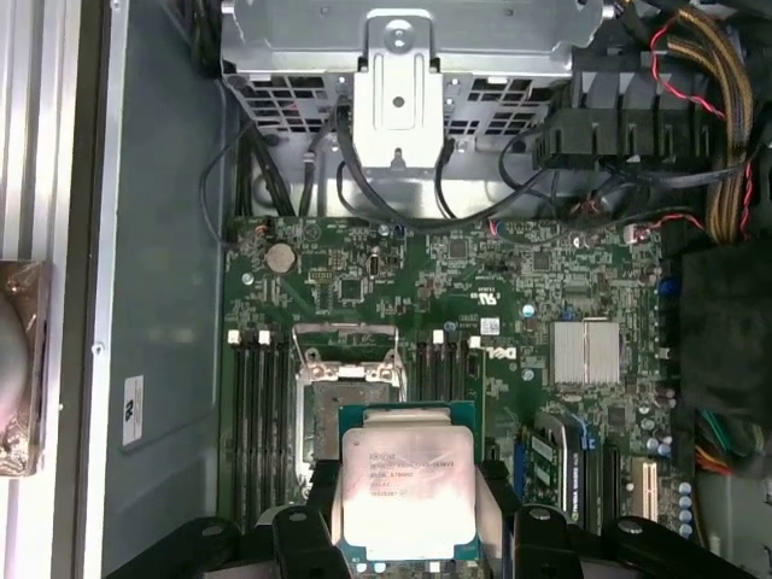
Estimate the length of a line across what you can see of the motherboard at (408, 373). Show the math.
Actual size ≈ 30.2 cm
Endpoints: (222, 371), (661, 378)
Size in the image = √((661 - 222)² + (378 - 371)²) = 439 px
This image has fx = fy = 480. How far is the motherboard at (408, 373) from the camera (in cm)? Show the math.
Distance from the camera = focal length × actual size / size in the image = 480 × 30.2 / 439 = 33.0 cm
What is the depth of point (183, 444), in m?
0.278
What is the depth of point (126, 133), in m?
0.193
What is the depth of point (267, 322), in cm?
33.1
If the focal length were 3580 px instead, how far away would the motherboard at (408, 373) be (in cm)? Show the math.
Distance from the camera = focal length × actual size / size in the image = 3580 × 30.2 / 439 = 246.3 cm
